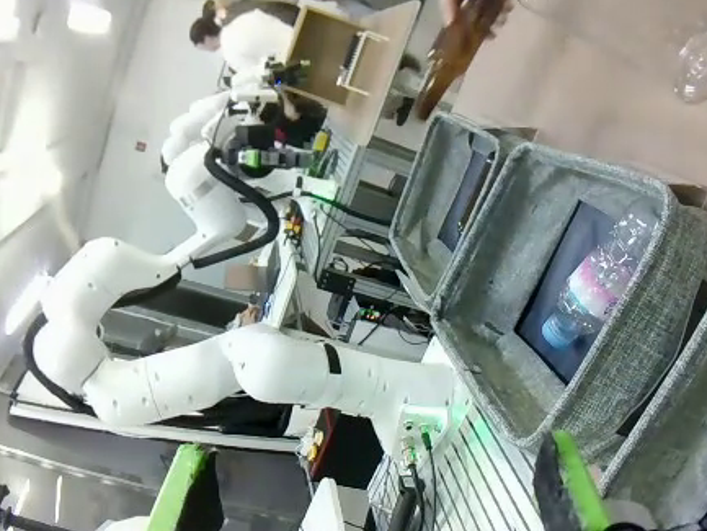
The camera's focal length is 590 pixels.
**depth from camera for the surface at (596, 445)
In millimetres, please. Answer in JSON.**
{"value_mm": 405}

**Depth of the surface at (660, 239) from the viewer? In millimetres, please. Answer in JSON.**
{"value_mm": 361}

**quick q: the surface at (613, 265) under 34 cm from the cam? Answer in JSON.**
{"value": false}

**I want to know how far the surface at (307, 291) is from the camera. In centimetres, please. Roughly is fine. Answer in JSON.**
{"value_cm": 287}

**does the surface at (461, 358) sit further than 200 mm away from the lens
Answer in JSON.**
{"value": true}

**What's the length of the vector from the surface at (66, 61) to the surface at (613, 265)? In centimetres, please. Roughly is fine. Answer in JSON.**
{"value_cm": 394}

